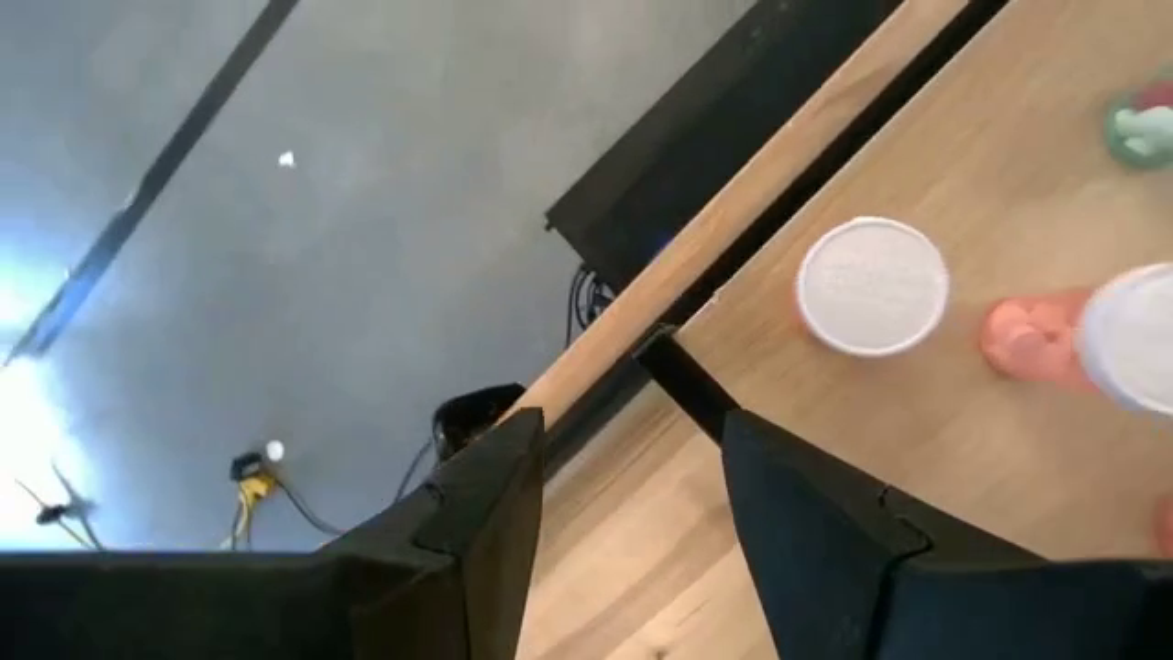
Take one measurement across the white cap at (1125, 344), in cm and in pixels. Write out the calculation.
Real size ≈ 2.2 cm
Edges: (1125, 274), (1125, 404)
Size in pixels = 404 - 274 = 130 px
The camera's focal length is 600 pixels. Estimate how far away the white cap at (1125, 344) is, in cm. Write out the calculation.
Depth = focal length * real size / size in pixels = 600 * 2.2 / 130 = 10.2 cm
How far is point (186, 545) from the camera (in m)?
1.486
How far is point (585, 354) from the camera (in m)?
0.335
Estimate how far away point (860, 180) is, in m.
0.165
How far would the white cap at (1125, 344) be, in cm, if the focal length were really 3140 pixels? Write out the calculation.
Depth = focal length * real size / size in pixels = 3140 * 2.2 / 130 = 53.1 cm
